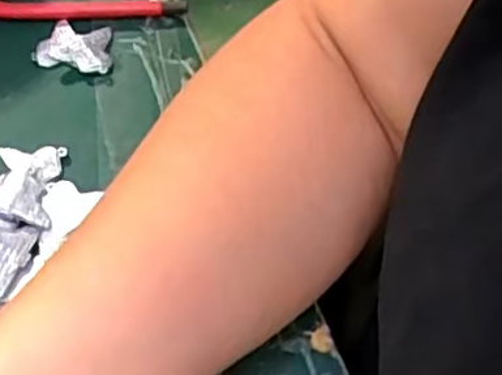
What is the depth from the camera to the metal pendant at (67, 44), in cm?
39.2
